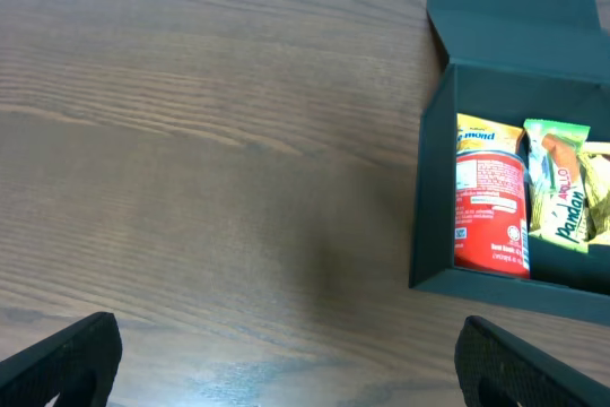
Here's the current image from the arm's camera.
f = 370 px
claw tip to the red can seen at (x=491, y=233) distance: 22cm
left or right from the jaws to the box seen at (x=537, y=67): right
the yellow snack packet seen at (x=607, y=157) fingertip range: 38cm
the box seen at (x=537, y=67) forward separation from the fingertips along the gripper's axis: 26cm
